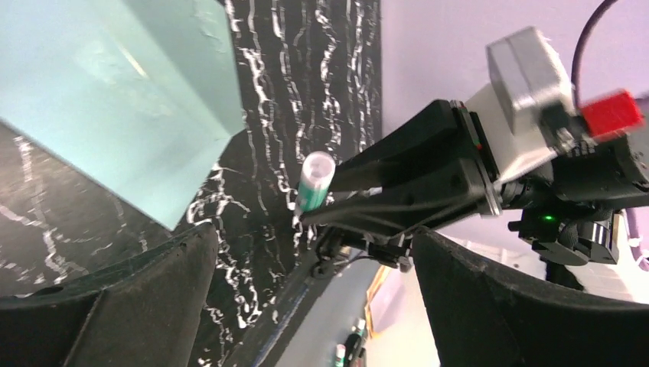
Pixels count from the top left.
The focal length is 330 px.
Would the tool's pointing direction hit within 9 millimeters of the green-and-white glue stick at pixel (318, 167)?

nope

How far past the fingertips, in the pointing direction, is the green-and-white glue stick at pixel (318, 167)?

approx. 56 millimeters

